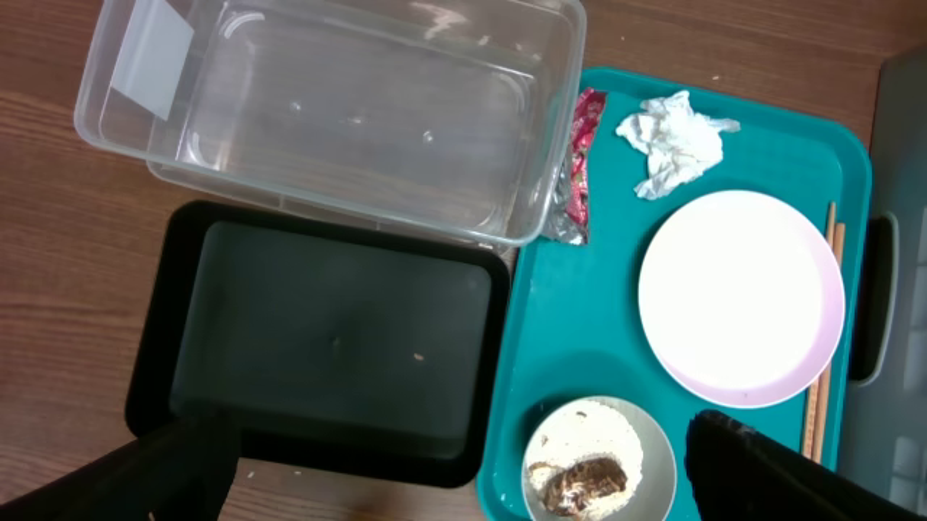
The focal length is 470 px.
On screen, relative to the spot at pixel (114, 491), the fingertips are higher.
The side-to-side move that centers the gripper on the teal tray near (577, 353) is 10 centimetres to the right.
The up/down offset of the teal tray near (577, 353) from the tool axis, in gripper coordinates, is 18 centimetres down.
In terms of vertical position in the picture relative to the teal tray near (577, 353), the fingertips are further down.
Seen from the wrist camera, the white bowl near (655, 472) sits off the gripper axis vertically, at 25 centimetres down.
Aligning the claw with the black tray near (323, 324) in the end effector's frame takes 12 centimetres to the left and 15 centimetres down.
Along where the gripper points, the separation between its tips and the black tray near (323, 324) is 26 centimetres.
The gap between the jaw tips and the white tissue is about 38 centimetres.
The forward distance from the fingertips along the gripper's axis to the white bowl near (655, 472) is 20 centimetres.
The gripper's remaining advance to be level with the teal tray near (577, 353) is 26 centimetres.
